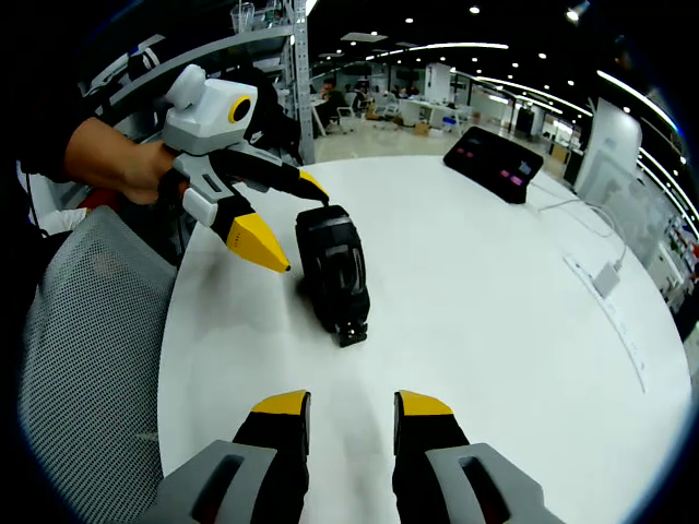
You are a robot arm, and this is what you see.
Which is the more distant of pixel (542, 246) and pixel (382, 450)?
pixel (542, 246)
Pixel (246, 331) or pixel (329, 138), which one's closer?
pixel (246, 331)
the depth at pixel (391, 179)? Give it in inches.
15.9 in
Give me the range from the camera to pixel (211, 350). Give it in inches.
7.3 in
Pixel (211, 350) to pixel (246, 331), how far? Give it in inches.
1.6 in
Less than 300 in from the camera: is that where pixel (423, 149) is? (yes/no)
yes
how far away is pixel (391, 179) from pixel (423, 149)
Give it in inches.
113.4 in
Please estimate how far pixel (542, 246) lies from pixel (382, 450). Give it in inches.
14.5 in
